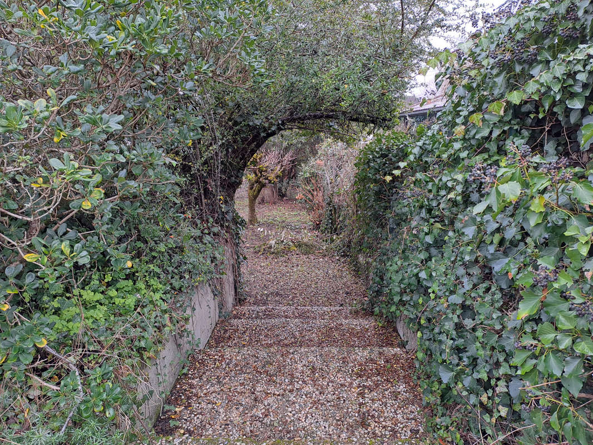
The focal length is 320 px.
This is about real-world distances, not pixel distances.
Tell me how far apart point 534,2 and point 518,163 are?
0.86m

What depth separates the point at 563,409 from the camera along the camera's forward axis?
1.23m

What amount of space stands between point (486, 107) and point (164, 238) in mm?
2427

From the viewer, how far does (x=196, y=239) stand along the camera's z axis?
3.27 m

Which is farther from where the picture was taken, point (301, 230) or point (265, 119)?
point (301, 230)

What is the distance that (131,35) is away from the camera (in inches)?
63.1

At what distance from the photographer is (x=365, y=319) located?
157 inches

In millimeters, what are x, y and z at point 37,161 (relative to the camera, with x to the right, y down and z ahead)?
(-1363, -324, 1659)

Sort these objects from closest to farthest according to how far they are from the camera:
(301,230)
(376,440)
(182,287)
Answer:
(376,440)
(182,287)
(301,230)

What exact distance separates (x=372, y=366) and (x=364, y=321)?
113cm

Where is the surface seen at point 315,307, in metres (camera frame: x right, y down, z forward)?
(0.29, 1.28, 4.77)

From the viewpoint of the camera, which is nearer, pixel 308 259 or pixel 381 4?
pixel 381 4

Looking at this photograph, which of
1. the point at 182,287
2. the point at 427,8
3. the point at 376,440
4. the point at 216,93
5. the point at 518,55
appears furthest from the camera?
the point at 427,8

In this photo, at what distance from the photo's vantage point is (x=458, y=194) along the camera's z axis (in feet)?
6.23

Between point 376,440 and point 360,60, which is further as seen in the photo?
point 360,60

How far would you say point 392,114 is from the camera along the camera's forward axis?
428 cm

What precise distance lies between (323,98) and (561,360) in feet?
11.4

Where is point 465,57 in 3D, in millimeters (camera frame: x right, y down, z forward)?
(1008, -981, 1875)

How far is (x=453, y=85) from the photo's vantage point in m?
1.94

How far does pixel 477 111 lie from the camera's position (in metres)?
1.86

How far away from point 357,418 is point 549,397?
1.26m

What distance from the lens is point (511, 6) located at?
170cm

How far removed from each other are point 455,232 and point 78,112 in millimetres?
2231
